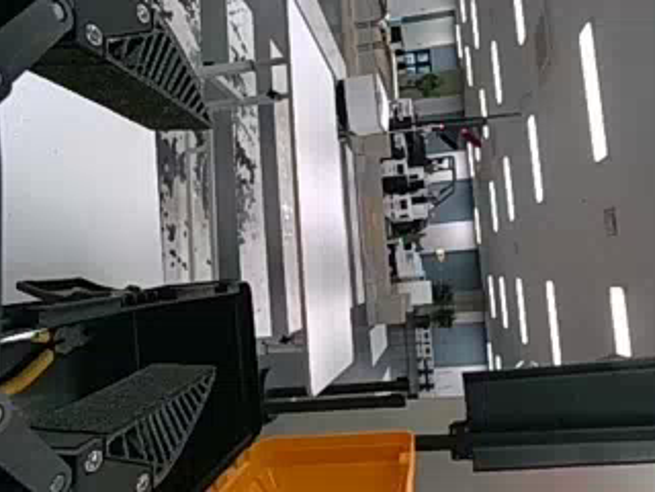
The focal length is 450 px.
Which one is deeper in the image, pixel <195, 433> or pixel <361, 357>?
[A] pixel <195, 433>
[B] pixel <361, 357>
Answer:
B
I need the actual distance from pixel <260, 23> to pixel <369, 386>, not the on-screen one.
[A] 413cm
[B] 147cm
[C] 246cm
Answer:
C
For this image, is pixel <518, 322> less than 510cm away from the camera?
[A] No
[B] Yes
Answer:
A
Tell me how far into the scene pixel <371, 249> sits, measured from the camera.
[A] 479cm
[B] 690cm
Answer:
B
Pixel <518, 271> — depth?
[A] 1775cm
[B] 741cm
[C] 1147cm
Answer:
B
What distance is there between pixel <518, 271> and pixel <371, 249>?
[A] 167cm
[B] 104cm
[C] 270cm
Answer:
C
